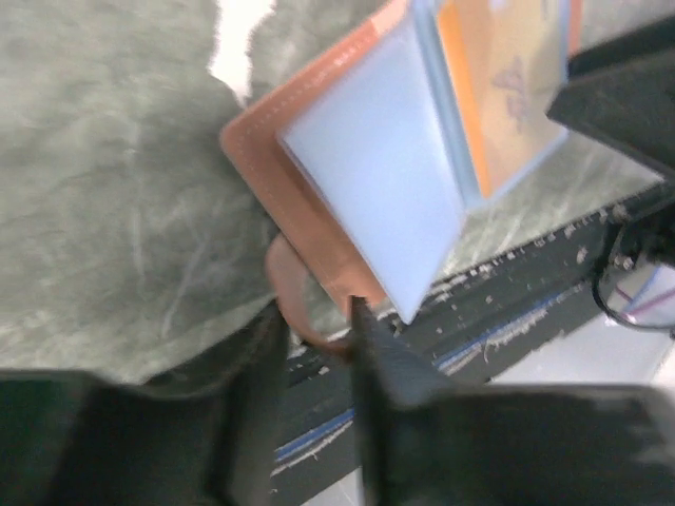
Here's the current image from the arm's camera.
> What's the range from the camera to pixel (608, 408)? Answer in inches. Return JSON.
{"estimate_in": 1.3}
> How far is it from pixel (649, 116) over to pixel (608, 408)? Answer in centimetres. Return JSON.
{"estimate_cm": 14.7}
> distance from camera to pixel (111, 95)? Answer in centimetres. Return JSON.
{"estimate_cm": 10.2}
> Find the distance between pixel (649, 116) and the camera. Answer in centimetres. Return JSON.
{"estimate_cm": 13.8}
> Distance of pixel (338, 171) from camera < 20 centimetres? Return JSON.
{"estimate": true}
